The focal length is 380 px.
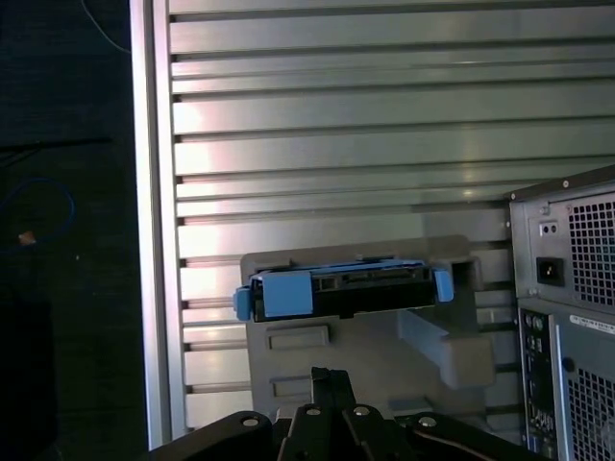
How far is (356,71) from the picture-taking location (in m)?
0.37

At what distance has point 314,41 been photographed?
1.208 ft

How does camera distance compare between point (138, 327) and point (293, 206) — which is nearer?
point (293, 206)

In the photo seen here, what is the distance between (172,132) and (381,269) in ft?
0.84

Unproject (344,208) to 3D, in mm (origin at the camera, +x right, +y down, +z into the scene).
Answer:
(35, -25, 365)

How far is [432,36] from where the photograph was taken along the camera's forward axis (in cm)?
37.0

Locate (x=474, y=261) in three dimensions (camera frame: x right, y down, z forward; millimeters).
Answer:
(142, 23, 322)

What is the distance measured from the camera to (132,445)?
1.18 metres

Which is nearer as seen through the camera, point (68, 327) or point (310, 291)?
point (310, 291)

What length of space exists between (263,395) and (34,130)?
1273 millimetres

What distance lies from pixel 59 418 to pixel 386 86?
136.2 cm

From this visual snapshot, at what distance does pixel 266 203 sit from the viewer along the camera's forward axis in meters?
0.36

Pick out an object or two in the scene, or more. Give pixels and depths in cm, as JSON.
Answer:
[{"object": "disk", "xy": [341, 288], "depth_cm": 20.8}]

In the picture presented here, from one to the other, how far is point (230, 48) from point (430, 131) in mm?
211

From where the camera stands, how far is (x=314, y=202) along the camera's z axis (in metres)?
0.36

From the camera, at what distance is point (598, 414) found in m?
0.27

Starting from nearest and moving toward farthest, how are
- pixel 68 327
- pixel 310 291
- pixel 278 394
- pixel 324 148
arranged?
1. pixel 310 291
2. pixel 278 394
3. pixel 324 148
4. pixel 68 327

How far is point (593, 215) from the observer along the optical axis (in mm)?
278
